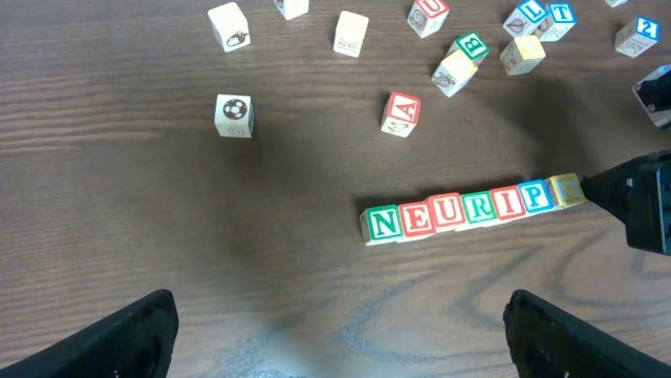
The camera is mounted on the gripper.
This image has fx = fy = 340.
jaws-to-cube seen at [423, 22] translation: 9.5 centimetres to the right / 7.3 centimetres up / 35.3 centimetres forward.
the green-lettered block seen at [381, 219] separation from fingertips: 20.5 centimetres.
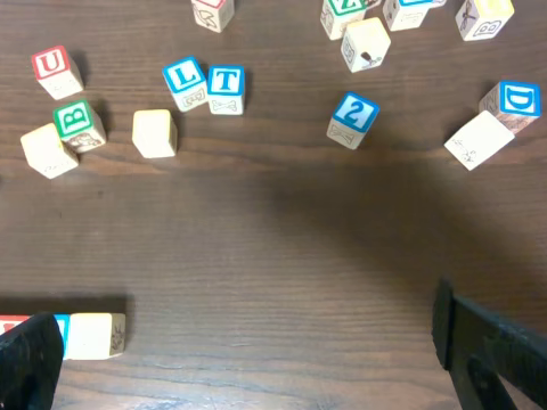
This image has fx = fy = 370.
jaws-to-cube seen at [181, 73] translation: 5.2 centimetres to the left / 4.1 centimetres up / 26.1 centimetres forward.
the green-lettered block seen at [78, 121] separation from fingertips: 27.2 centimetres.
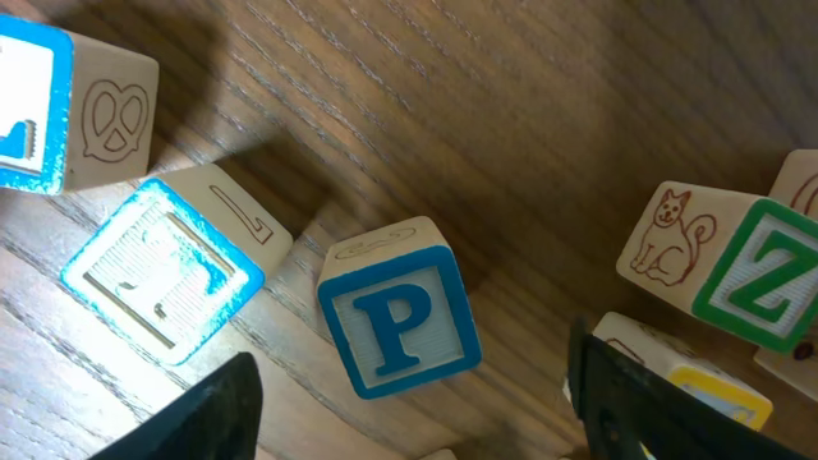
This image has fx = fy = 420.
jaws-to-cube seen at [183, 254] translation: 4.3 centimetres to the left / 3.3 centimetres up / 0.1 centimetres back.
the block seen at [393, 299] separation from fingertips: 2.2 centimetres.
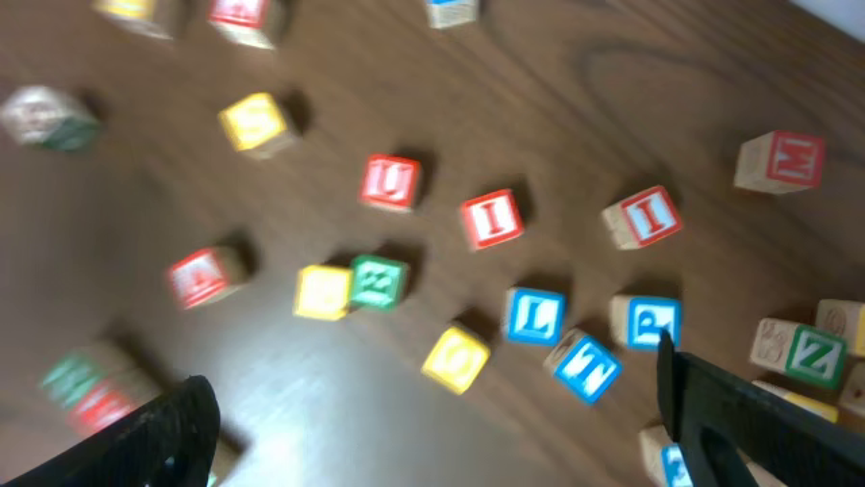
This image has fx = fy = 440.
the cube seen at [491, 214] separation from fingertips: 18.4 centimetres.
